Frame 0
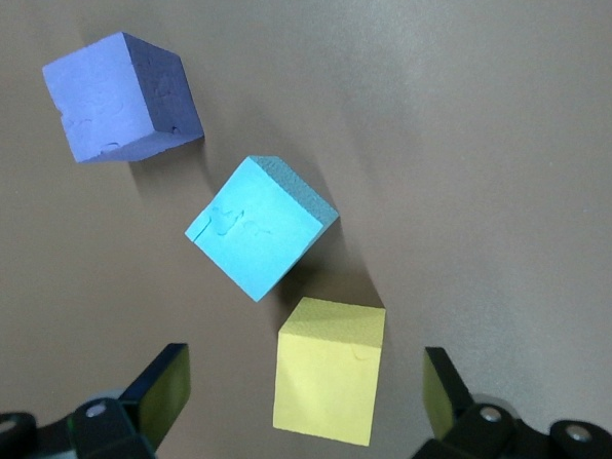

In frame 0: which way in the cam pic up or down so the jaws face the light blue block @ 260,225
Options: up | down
up
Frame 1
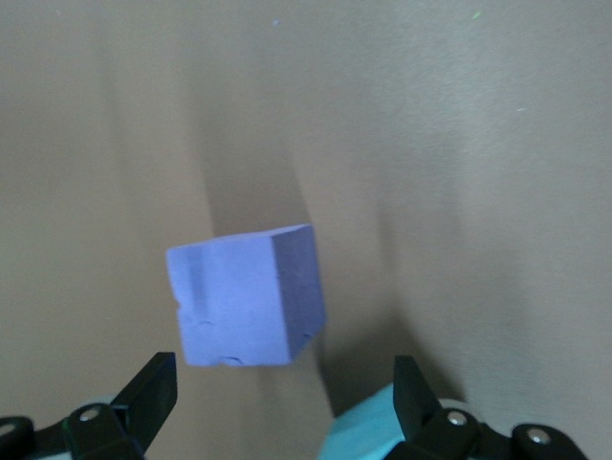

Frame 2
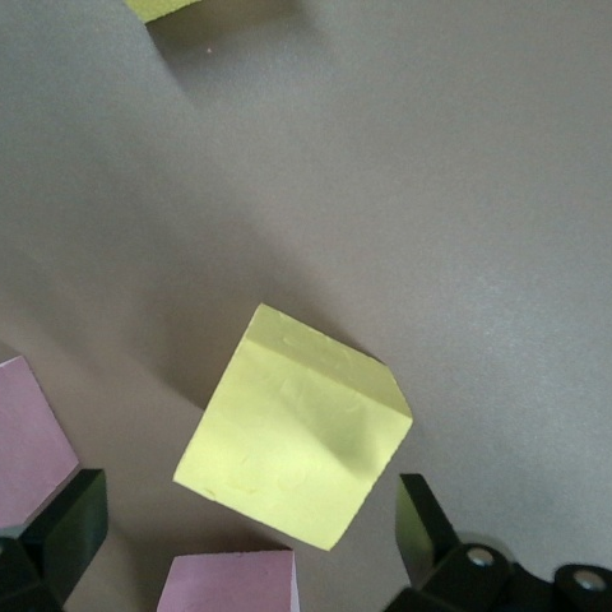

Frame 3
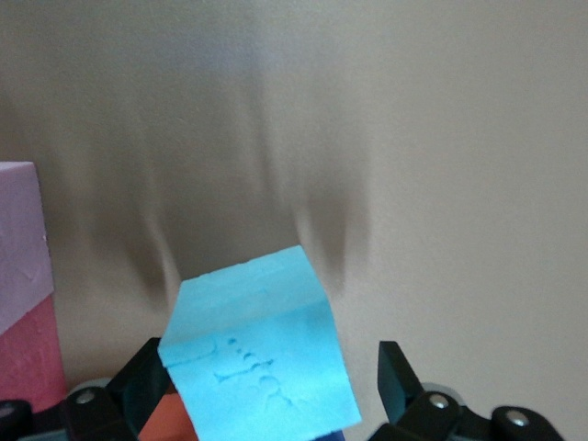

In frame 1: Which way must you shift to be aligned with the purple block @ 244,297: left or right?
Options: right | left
left
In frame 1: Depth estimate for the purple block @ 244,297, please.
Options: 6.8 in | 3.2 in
6.8 in
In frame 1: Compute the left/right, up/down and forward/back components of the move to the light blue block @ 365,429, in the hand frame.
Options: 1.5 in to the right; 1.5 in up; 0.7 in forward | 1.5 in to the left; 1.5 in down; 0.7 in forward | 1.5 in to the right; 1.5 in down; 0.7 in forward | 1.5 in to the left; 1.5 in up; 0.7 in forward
1.5 in to the right; 1.5 in down; 0.7 in forward
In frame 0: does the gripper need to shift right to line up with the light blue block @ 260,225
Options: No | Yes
No
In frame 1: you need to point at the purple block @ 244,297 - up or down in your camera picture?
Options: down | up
up
